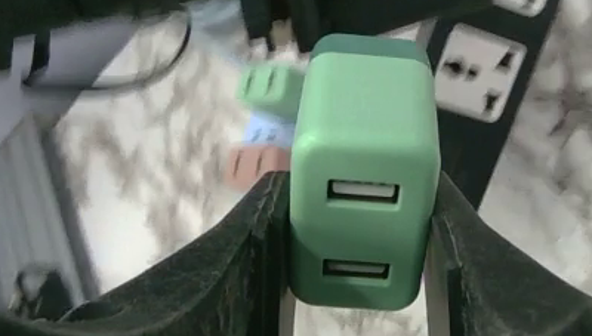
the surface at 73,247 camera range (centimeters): 61.3
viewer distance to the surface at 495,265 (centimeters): 8.9
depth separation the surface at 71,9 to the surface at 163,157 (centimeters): 32.5
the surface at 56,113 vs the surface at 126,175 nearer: surface at 126,175
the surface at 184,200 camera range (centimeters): 53.3
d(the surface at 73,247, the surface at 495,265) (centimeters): 57.2
